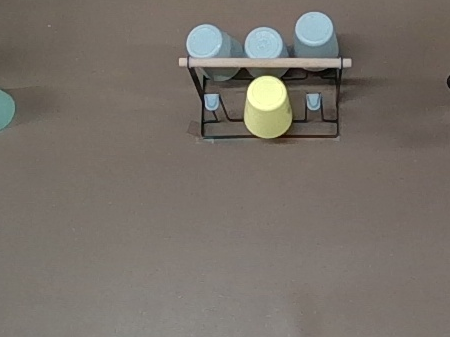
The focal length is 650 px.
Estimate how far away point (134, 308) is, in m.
1.015
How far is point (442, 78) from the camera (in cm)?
114.6
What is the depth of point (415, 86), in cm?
113.9
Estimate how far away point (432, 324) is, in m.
1.007
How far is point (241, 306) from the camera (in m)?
1.020
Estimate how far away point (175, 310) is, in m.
1.015
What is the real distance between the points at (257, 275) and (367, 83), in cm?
37.7
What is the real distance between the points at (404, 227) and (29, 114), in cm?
66.2
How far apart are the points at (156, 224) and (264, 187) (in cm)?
18.5
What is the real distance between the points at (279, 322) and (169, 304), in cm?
17.4
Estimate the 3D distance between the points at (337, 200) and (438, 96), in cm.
25.6
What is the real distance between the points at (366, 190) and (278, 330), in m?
0.263
